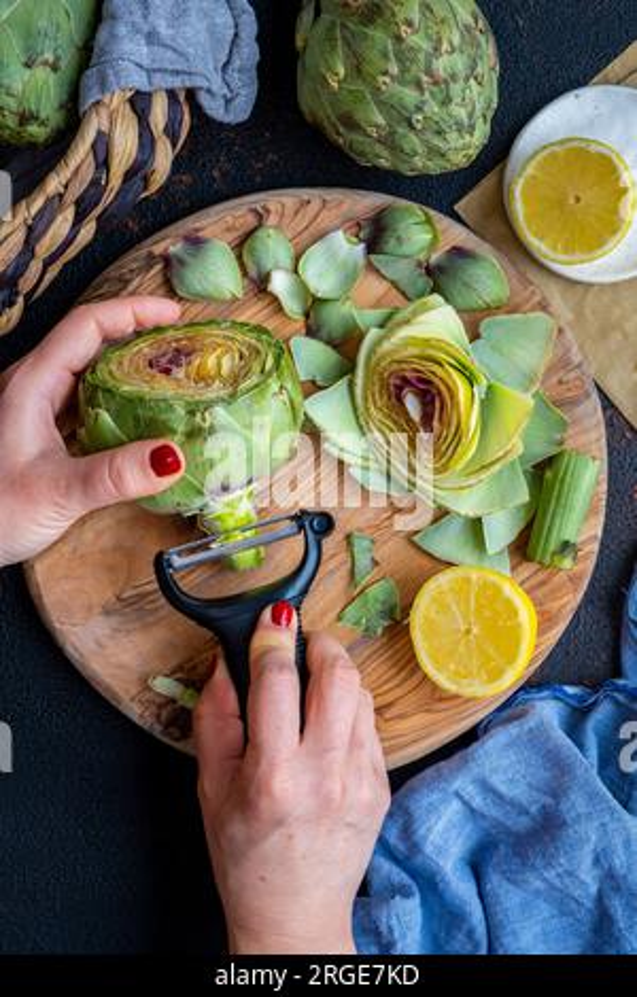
### What's the camera depth reading for the y-shaped vegetable peeler at 247,603? [inches]
36.3 inches

### Say the depth of the artichoke heart at 200,410. [inches]
35.5 inches

### the camera and the round wooden board at 130,537 more than 80 inches apart?
no

### What depth does the camera see the sliced lemon wedge at 472,631 at? [inches]
37.5 inches

